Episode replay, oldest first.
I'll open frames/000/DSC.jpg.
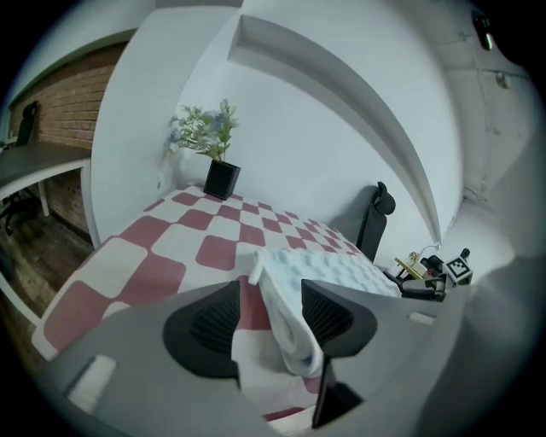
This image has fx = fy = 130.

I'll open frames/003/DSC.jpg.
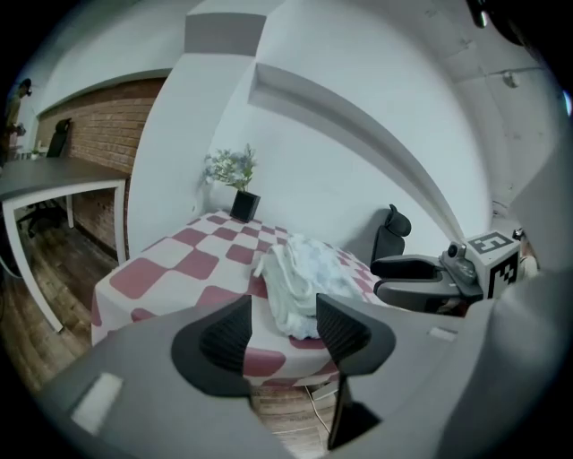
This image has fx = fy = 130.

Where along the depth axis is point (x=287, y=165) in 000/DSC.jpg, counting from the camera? about 0.591m
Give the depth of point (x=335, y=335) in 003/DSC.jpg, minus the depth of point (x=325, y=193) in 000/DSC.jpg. -0.614m
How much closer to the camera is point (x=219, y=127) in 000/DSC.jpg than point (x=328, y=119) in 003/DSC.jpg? 0.348m
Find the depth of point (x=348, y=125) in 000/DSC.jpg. about 0.545m
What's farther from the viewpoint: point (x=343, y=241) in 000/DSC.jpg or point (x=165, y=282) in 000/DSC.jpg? point (x=343, y=241) in 000/DSC.jpg
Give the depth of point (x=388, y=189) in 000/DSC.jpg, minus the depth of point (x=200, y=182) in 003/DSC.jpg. 0.296m
